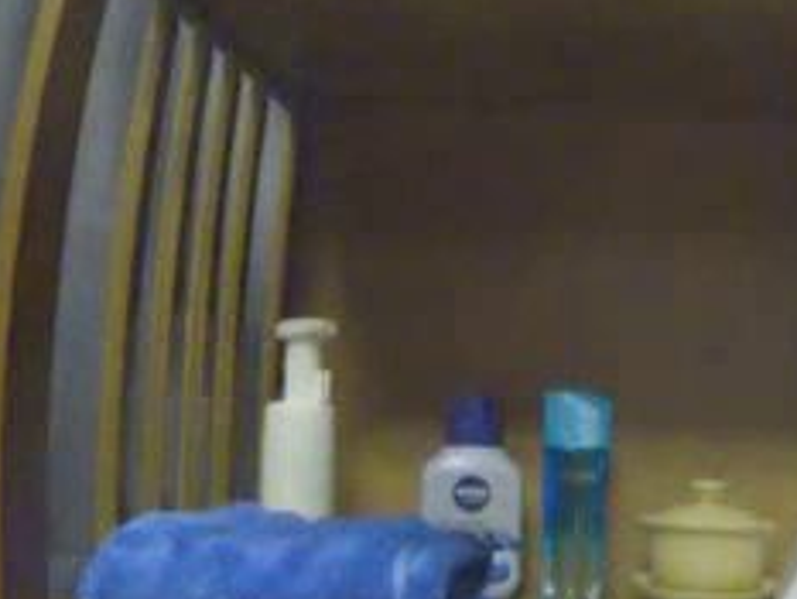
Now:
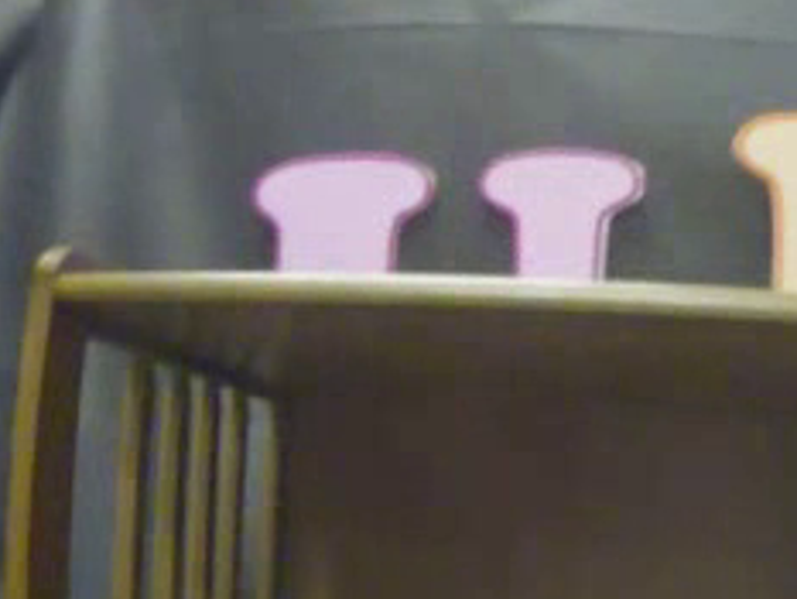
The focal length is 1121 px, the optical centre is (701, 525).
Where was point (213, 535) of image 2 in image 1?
[222, 228]
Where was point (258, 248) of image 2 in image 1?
hidden
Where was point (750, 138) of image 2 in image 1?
out of view
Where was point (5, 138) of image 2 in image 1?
out of view
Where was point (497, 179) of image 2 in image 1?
out of view
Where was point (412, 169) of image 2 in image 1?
out of view
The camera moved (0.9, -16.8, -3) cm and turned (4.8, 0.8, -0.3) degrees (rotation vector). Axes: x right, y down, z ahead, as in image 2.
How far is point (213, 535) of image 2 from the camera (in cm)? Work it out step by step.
In image 1: (222, 228)
Lens distortion: too large to triangulate
Depth by eye ≈ 62.1 cm
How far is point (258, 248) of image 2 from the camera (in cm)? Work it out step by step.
In image 1: hidden, so can't triangulate
Depth by eye ≈ 83.9 cm
